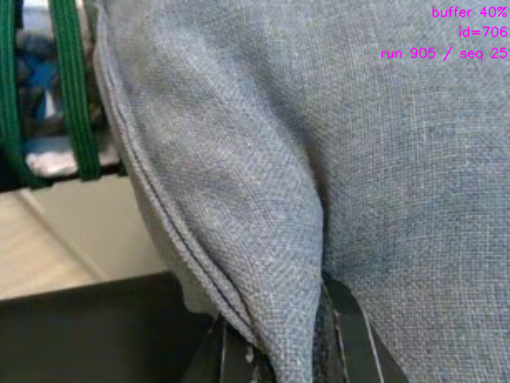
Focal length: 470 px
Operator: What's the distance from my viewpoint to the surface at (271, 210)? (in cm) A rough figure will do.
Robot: 9 cm
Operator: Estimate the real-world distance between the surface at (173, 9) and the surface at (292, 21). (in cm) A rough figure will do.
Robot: 3 cm
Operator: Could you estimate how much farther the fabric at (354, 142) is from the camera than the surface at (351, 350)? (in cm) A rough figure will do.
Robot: 3 cm
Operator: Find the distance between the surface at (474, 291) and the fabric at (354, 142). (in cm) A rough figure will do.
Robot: 4 cm
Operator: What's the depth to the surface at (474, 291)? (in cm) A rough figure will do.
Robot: 10 cm
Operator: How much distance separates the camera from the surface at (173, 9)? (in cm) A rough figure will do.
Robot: 12 cm
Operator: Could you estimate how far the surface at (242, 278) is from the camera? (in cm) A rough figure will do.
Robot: 8 cm
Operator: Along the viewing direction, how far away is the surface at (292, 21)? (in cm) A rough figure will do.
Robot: 11 cm
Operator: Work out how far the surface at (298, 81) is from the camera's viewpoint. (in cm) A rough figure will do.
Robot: 11 cm
